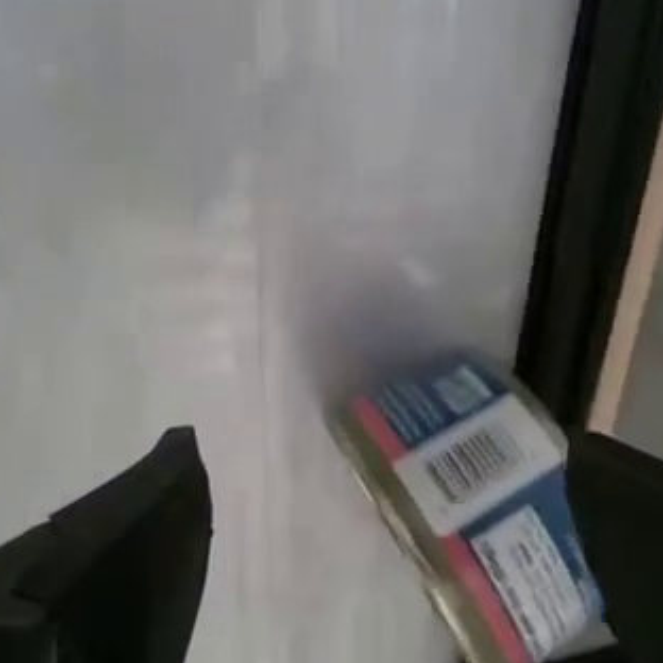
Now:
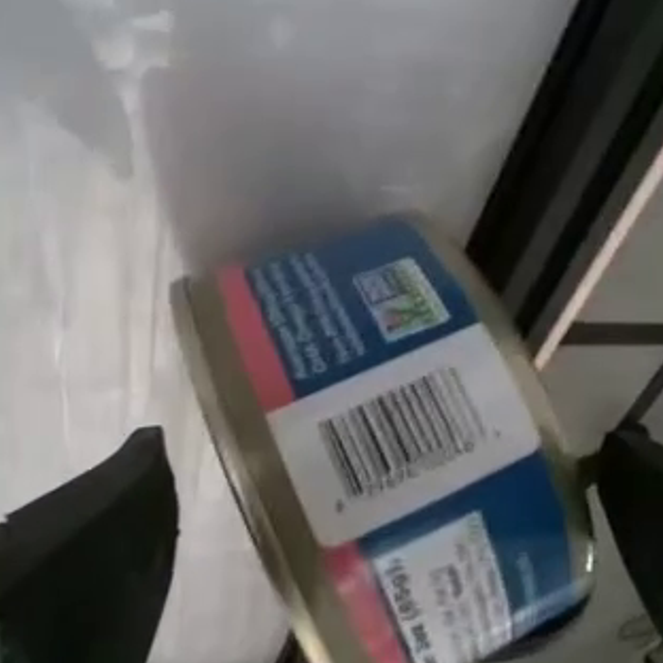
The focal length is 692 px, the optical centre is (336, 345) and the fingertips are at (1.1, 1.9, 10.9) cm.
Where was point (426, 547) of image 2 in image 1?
[501, 530]
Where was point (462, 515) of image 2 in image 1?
[520, 507]
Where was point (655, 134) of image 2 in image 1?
[615, 271]
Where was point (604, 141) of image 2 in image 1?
[585, 282]
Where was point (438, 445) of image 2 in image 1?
[498, 467]
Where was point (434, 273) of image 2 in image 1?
[483, 378]
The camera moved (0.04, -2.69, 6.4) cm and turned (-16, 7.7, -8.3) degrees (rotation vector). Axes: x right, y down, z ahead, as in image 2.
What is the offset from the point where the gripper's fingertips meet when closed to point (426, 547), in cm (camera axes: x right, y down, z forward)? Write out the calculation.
Same point in image 1: (501, 530)
Lens distortion: small
Without the rotation = (501, 530) rotated by (16, -7.7, 8.3) degrees = (388, 345)
Parallax in y = 345 − 547 = -202 px
Pixels from centre = 345 − 345 = 0 px
Depth = (focal length × move down − pixels from centre × move ahead) ÷ parallax = (692 × (-2.69) − 0 × 6.4) ÷ (-202) = (-1861.48 − 0) ÷ (-202) = -1861.48 ÷ (-202) = 9.2 cm
Right of the camera = (x − centre x) × depth ÷ focal length = (426 − 336) × 9.2 ÷ 692 = 1.2 cm
Down from the camera = (y − centre y) × depth ÷ focal length = (547 − 345) × 9.2 ÷ 692 = 2.7 cm
Offset = (right, down, depth) − fingertips = (1.2, 2.7, 9.2) − (1.1, 1.9, 10.9) = (0.1, 0.8, -1.7) cm
If I closed now, would that point be between the fingertips? yes
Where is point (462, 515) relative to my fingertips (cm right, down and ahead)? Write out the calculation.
Same point in image 1: (520, 507)
Lens distortion: small
Without the rotation = (520, 507) rotated by (16, -7.7, 8.3) degrees = (409, 327)
Parallax in y = 327 − 515 = -188 px
Pixels from centre = 327 − 345 = -18 px
Depth = (focal length × move down − pixels from centre × move ahead) ÷ parallax = (692 × (-2.69) − (-18) × 6.4) ÷ (-188) = (-1861.48 − (-115.2)) ÷ (-188) = -1746.28 ÷ (-188) = 9.3 cm
Right of the camera = (x − centre x) × depth ÷ focal length = (462 − 336) × 9.3 ÷ 692 = 1.7 cm
Down from the camera = (y − centre y) × depth ÷ focal length = (515 − 345) × 9.3 ÷ 692 = 2.3 cm
Offset = (right, down, depth) − fingertips = (1.7, 2.3, 9.3) − (1.1, 1.9, 10.9) = (0.6, 0.4, -1.6) cm
If I closed now, would that point be between the fingertips? yes
